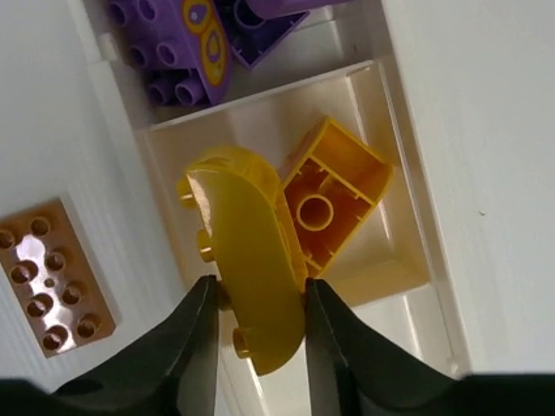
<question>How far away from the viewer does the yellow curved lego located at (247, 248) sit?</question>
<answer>13 centimetres</answer>
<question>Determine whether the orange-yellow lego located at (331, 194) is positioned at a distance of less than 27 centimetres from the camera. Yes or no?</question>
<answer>yes</answer>
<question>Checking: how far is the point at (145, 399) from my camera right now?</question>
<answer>6 centimetres</answer>
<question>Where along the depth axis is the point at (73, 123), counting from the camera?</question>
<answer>22 centimetres</answer>
